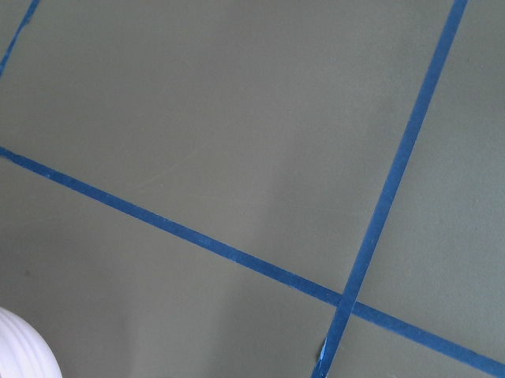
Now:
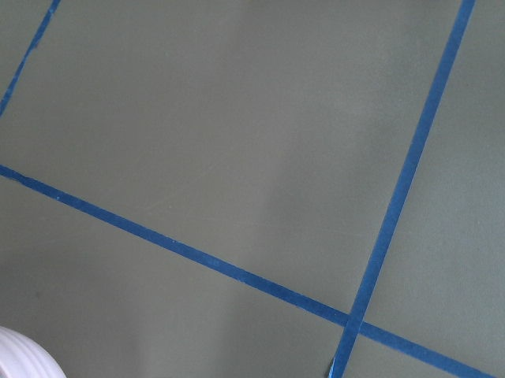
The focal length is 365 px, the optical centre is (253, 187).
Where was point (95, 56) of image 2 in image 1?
[87, 32]
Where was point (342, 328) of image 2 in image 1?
[335, 308]
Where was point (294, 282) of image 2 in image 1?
[287, 261]
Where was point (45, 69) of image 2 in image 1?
[36, 46]
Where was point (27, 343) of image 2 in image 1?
[13, 319]
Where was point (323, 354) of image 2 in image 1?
[315, 334]
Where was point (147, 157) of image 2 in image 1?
[139, 135]
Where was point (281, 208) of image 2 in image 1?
[274, 186]
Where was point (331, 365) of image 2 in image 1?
[323, 346]
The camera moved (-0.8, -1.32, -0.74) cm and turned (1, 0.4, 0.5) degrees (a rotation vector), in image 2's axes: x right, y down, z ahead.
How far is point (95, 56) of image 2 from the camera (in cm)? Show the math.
Match in image 1: (87, 32)
Lens distortion: small
Corrected for the turn = (87, 32) rotated by (-1, -0.4, -0.5) degrees = (84, 40)
Disparity in y = 40 − 56 = -16 px
Pixels from centre = 40 − 187 = -147 px
Depth = (focal length × move down − pixels from centre × move ahead) / disparity = (365 × (-1.32) − (-147) × (-0.74)) / (-16) = (-481.8 − 108.78) / (-16) = -590.58 / (-16) = 36.9 cm
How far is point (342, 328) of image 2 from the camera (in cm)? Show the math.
Match in image 1: (335, 308)
Lens distortion: small
Corrected for the turn = (335, 308) rotated by (-1, -0.4, -0.5) degrees = (334, 314)
Disparity in y = 314 − 328 = -14 px
Pixels from centre = 314 − 187 = 127 px
Depth = (focal length × move down − pixels from centre × move ahead) / disparity = (365 × (-1.32) − 127 × (-0.74)) / (-14) = (-481.8 − (-93.98)) / (-14) = -387.82 / (-14) = 27.7 cm
